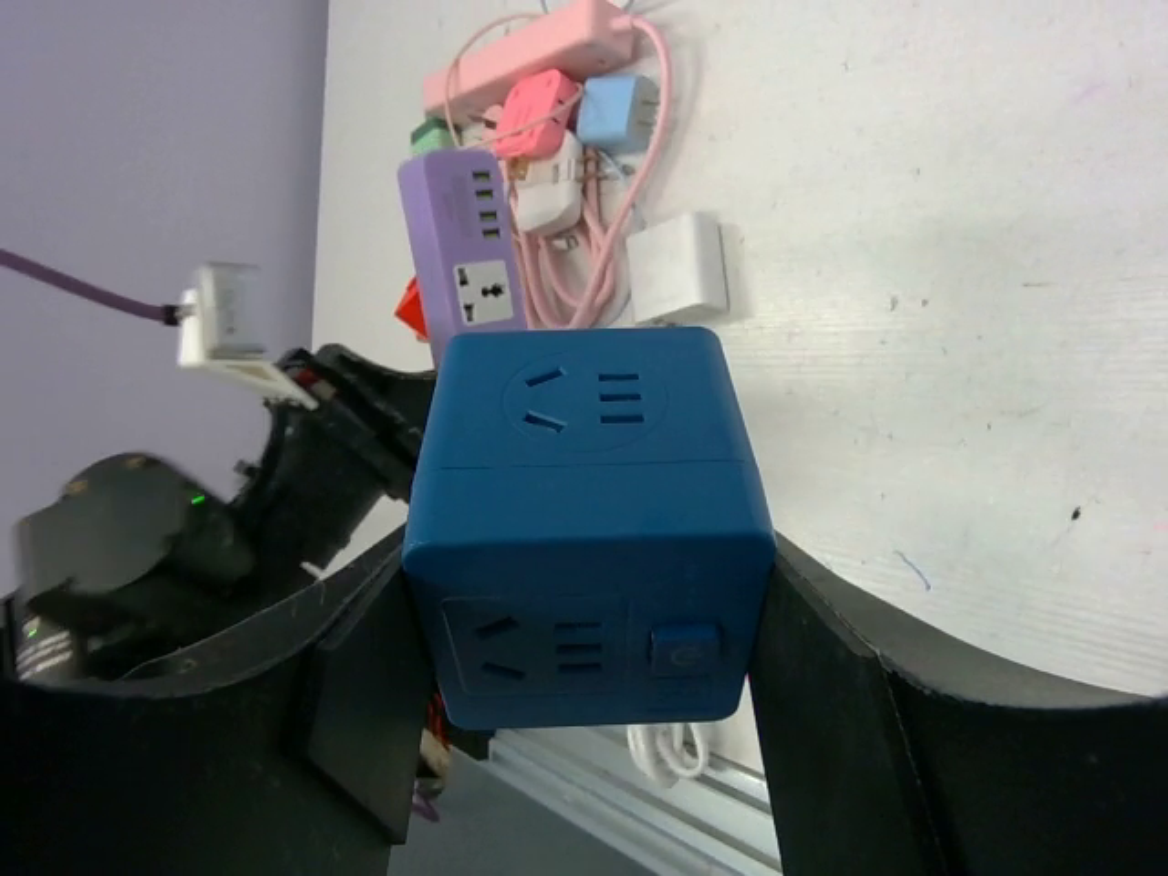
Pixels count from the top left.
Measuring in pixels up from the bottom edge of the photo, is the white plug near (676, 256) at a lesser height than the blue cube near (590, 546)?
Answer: No.
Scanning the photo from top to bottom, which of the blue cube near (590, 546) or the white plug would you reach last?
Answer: The blue cube.
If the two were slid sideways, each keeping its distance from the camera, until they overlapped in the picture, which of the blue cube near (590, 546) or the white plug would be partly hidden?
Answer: The white plug.
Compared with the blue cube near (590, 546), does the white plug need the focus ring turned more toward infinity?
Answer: Yes.
